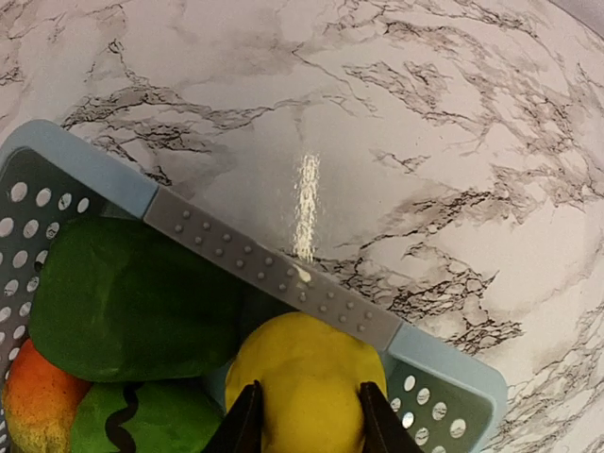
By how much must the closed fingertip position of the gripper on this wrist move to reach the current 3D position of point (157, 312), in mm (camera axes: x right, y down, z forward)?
(-56, -24, 12)

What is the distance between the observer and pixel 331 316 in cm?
8.6

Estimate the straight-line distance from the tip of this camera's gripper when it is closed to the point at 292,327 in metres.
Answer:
0.024

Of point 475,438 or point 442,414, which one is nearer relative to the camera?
point 475,438

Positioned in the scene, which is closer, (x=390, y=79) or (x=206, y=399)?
(x=206, y=399)

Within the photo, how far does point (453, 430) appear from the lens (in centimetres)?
10.7

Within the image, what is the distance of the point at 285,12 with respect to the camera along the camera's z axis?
0.169 m

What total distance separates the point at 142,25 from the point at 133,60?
1.12 inches

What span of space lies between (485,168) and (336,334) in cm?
15.8

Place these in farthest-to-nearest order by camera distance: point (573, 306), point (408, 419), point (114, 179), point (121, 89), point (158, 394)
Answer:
point (573, 306), point (121, 89), point (408, 419), point (158, 394), point (114, 179)

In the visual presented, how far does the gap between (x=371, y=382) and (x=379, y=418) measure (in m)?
0.018

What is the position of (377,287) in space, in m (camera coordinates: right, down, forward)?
(0.039, 0.031, 0.175)

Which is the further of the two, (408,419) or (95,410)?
(408,419)

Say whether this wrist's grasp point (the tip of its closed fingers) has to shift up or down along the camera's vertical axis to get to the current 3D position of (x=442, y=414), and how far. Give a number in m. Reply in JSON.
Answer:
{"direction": "down", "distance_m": 0.028}

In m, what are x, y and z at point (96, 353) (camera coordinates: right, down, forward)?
(-0.077, 0.044, 0.093)

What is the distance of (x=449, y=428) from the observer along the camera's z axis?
0.359 ft

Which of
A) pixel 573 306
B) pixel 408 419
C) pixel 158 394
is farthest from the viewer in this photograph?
pixel 573 306

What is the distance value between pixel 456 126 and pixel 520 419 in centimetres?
23.8

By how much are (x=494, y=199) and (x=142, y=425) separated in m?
0.228

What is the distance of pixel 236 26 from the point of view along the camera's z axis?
165mm

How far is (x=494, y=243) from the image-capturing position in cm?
18.6

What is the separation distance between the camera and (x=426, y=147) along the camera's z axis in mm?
179

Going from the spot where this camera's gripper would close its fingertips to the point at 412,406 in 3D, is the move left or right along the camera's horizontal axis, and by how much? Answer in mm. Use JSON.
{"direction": "right", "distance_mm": 52}

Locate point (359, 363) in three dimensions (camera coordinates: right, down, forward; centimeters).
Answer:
(1.6, 4.1, 9.3)

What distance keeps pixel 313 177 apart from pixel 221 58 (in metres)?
0.091

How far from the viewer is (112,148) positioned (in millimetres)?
155

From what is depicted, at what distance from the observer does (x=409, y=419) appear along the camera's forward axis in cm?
13.4
